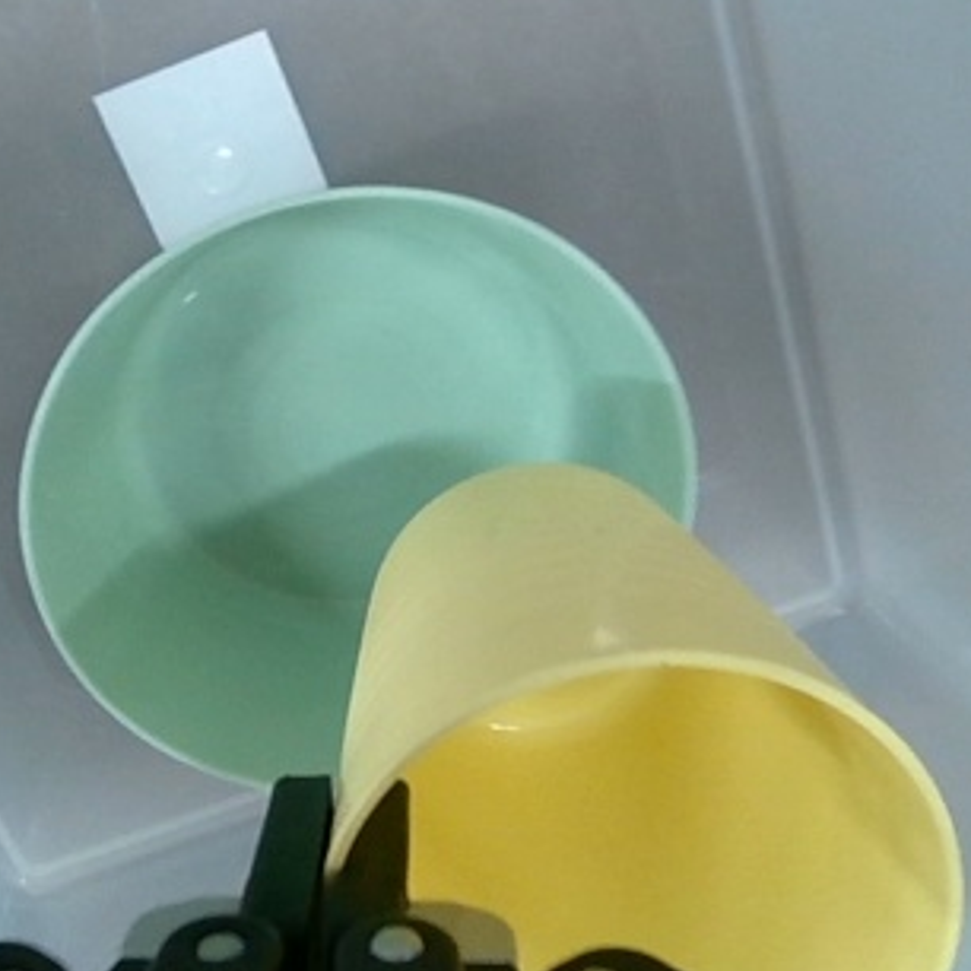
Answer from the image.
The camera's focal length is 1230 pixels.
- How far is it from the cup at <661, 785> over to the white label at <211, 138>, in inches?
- Best guess: 5.7 inches.
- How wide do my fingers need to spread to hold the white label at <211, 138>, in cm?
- Probably around 3.5 centimetres.
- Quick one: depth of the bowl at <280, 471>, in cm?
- Estimated at 26.4 centimetres.
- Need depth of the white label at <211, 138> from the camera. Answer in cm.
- Depth: 23.7 centimetres.
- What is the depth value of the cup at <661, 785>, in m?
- The cup at <661, 785> sits about 0.208 metres away.
